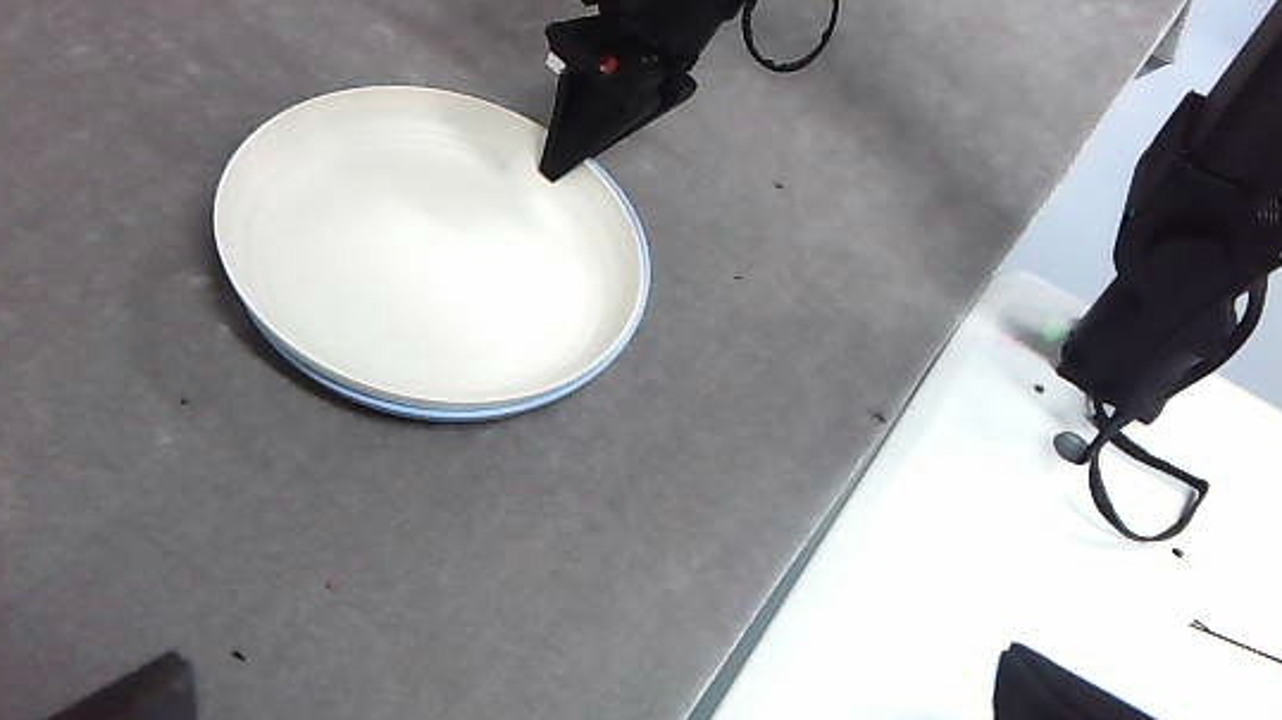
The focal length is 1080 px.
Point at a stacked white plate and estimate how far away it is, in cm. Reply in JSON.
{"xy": [418, 239], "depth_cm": 54.5}
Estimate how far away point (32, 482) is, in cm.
44.3
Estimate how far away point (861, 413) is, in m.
0.546
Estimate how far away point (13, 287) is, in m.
0.495
